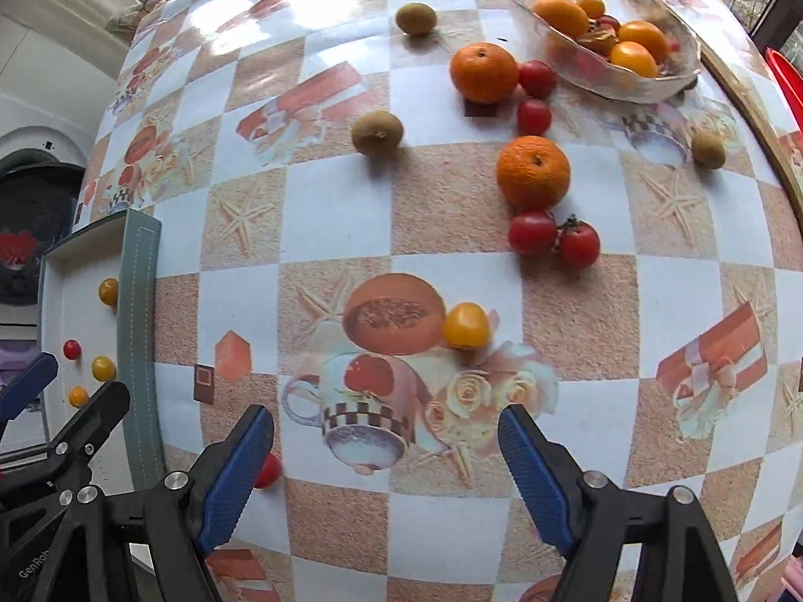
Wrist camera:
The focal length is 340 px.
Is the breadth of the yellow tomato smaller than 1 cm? no
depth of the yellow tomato Along the camera's viewing axis, the yellow tomato is 15 cm out.
